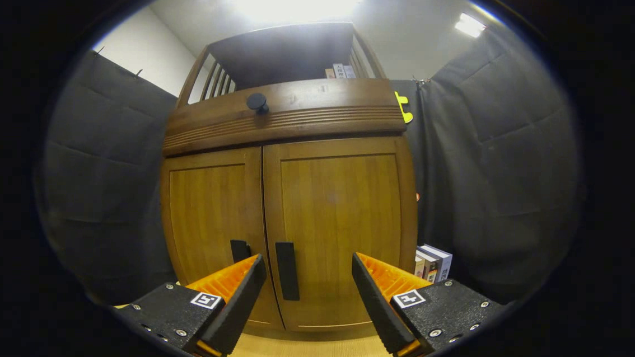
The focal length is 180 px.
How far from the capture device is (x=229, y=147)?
1.044 ft

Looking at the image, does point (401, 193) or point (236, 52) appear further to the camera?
point (236, 52)

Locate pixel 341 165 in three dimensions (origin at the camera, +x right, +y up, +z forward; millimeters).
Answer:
(42, 25, 302)

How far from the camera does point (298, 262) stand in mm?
287

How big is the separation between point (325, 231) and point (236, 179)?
7.52 inches

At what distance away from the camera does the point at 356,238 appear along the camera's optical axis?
0.944ft

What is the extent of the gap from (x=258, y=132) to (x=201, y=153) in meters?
0.141

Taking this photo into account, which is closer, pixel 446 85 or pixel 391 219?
pixel 391 219

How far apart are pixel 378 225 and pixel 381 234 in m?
0.020

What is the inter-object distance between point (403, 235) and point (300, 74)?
81.0 cm

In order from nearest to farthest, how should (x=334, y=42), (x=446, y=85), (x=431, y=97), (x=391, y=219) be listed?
(x=391, y=219), (x=334, y=42), (x=446, y=85), (x=431, y=97)

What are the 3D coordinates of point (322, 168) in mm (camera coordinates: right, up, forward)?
(8, 20, 303)

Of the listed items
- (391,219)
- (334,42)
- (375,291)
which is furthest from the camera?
(334,42)

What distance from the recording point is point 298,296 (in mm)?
263

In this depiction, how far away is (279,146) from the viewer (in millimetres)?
308

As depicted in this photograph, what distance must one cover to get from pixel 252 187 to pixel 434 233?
89.1cm

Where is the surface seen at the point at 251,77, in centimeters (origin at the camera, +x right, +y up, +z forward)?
(-30.5, 54.2, 67.9)

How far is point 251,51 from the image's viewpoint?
51.4cm

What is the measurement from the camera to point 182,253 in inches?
11.51

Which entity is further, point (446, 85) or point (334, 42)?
point (446, 85)

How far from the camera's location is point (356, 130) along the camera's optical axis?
0.990ft

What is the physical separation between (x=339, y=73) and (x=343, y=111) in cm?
36.9

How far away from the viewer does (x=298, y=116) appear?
1.019 feet
